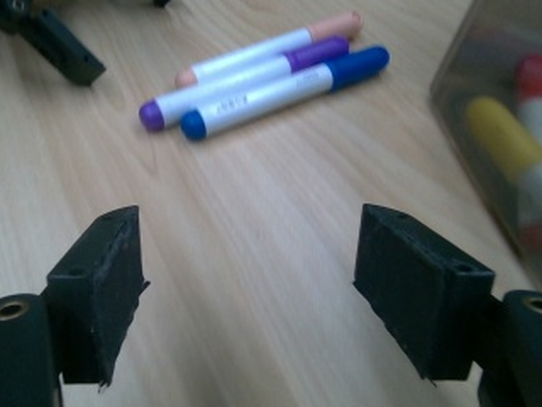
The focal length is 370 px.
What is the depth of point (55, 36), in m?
0.183
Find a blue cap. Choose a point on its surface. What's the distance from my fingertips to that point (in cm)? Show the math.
Where the fingertips would meet: at (247, 225), depth: about 11.2 cm
Blue cap: at (361, 63), depth: about 21.2 cm
Forward = object depth - fingertip depth = 21.2 - 11.2 = 10.0 cm
Right of the fingertips: about 7.4 cm
Down from the fingertips: about -8.8 cm
Total distance = sqrt(forward^2 + right^2 + down^2) = sqrt(10.0^2 + 7.4^2 + (-8.8)^2) = 15.2 cm
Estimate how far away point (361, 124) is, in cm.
20.4
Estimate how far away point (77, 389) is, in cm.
11.0
